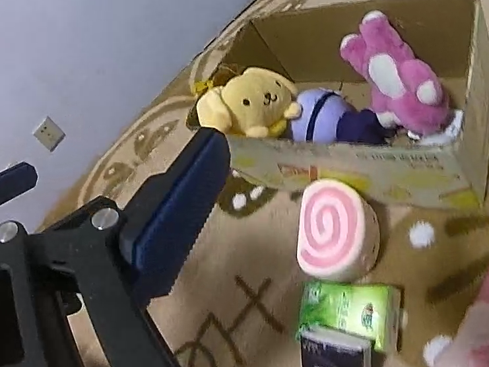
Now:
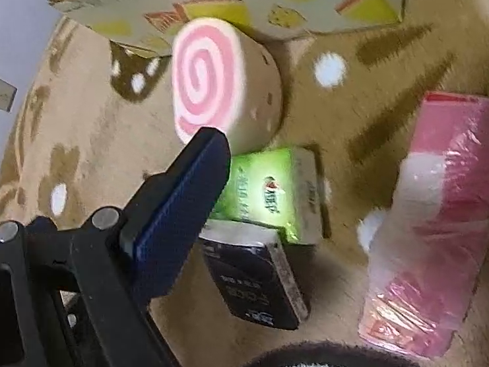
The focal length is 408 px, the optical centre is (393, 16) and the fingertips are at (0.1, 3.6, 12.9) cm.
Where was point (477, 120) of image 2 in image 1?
out of view
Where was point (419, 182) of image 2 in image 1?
[479, 321]
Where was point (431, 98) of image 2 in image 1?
out of view
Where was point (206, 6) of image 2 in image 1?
[339, 174]
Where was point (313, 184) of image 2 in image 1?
[397, 313]
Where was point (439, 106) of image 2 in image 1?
out of view
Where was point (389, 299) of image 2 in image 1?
out of view
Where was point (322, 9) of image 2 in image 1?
[428, 194]
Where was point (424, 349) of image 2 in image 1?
out of view
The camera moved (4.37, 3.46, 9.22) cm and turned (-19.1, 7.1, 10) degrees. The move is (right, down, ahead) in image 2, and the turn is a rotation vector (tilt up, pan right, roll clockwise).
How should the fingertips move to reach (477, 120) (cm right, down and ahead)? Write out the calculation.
Same point in image 1: out of view, so can't triangulate
Estimated depth ≈ 18.5 cm
Right of the camera ≈ 4.0 cm
Down from the camera ≈ 4.9 cm
Offset = (right, down, depth) - fingertips = (4.0, 4.9, 18.5) - (0.1, 3.6, 12.9) = (3.9, 1.3, 5.6) cm
Between the fingers? no
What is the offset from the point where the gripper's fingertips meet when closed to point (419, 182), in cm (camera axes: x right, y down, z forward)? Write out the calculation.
Same point in image 1: (479, 321)
Lens distortion: too large to triangulate
Estimated depth ≈ 17.9 cm
Right of the camera ≈ 1.2 cm
Down from the camera ≈ 7.7 cm
Offset = (right, down, depth) - fingertips = (1.2, 7.7, 17.9) - (0.1, 3.6, 12.9) = (1.1, 4.1, 5.0) cm
Between the fingers? no
